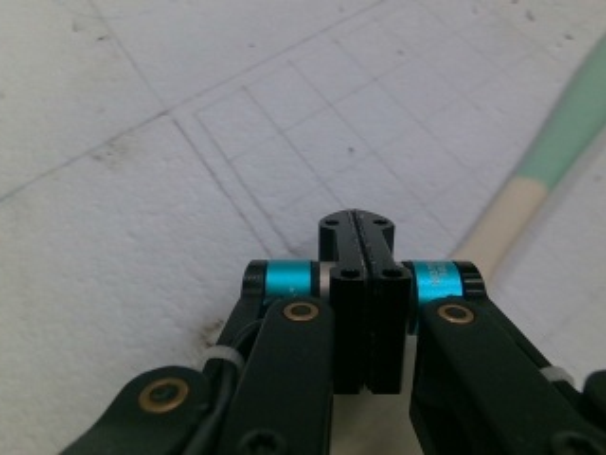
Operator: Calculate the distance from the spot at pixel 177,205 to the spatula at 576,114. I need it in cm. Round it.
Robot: 13
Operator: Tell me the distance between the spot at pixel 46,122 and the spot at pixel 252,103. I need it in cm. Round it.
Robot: 7
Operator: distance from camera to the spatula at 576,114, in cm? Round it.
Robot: 13
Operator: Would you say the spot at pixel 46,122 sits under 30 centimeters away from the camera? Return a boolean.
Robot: True
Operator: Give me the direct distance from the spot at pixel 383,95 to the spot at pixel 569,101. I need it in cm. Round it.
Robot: 6
